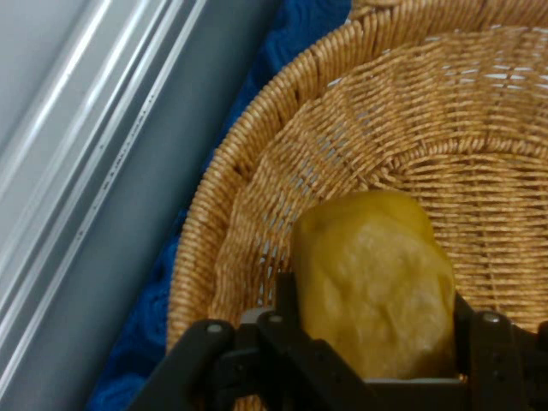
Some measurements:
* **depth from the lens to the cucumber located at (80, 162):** Can't see any cucumber
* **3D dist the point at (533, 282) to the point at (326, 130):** 5 inches
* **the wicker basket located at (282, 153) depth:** 10 inches
